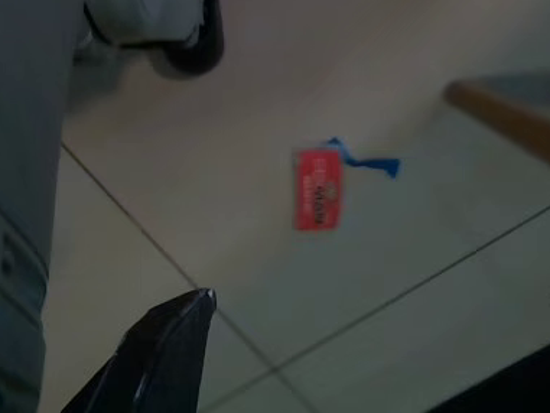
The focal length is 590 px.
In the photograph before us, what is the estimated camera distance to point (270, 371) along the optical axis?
0.777m

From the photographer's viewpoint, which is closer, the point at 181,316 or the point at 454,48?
the point at 181,316

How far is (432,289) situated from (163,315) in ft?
2.213

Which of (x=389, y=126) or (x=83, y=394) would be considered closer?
(x=83, y=394)

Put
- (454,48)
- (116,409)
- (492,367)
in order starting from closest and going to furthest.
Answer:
1. (116,409)
2. (454,48)
3. (492,367)

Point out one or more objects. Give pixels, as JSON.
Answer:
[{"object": "blue tie", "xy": [373, 163]}]

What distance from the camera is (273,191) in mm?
651

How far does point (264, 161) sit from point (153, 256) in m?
0.172

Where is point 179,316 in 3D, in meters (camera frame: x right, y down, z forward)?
(-0.015, 0.018, 0.095)

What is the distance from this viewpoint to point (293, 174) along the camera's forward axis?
0.642 m

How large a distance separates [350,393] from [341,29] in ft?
1.601

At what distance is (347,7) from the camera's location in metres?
0.564

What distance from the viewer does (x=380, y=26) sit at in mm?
571

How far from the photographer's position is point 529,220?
68.6 centimetres

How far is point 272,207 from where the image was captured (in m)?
0.660

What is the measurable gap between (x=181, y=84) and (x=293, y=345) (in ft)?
1.184

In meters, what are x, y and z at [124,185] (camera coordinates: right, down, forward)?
(-0.158, -0.022, 0.645)

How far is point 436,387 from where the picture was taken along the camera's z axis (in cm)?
79.8
